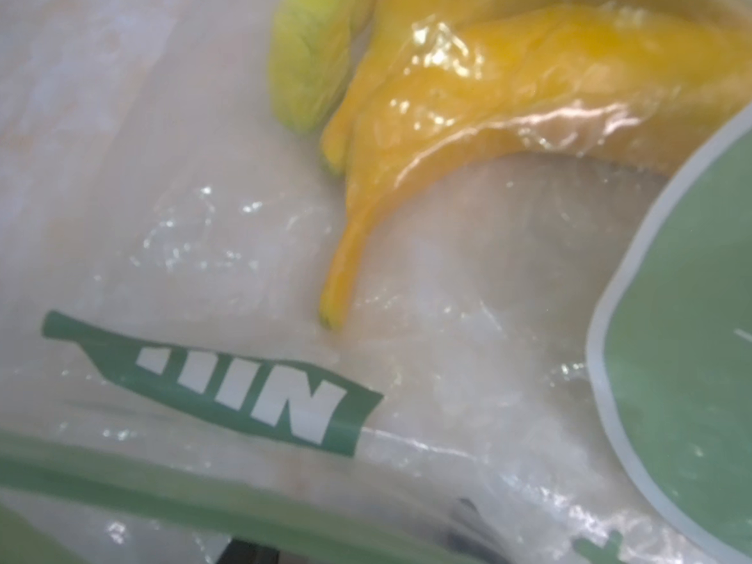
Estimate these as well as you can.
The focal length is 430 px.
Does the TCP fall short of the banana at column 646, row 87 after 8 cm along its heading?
no
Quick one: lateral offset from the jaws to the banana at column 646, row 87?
right: 58 mm
